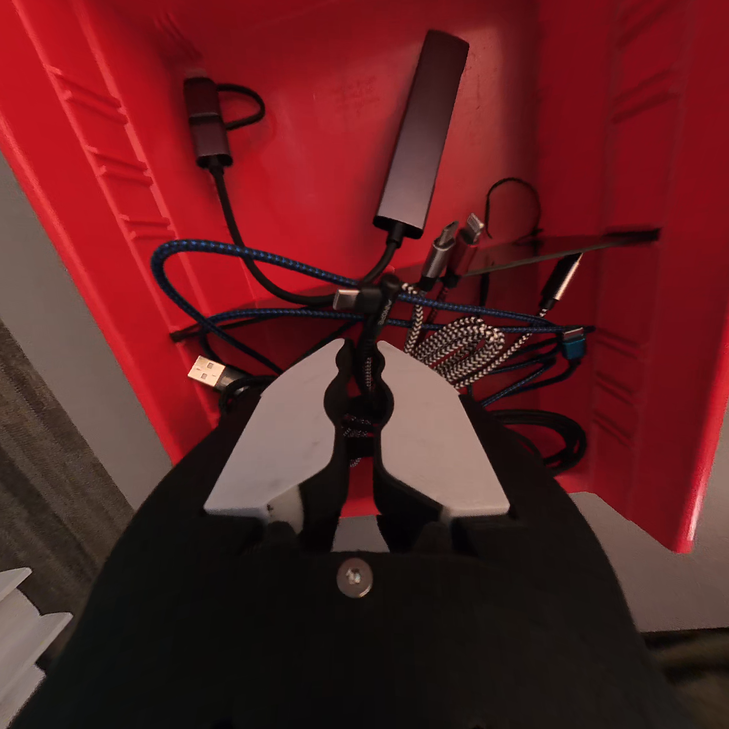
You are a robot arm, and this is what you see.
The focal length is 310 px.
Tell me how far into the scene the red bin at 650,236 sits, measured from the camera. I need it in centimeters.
Roughly 11.2 centimeters
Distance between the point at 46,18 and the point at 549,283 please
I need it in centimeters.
Roughly 21.3 centimeters
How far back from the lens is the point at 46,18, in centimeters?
Roughly 10.4 centimeters
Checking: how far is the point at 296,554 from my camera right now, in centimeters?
Roughly 5.3 centimeters
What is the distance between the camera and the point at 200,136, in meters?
Roughly 0.143 meters
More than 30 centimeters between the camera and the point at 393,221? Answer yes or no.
No
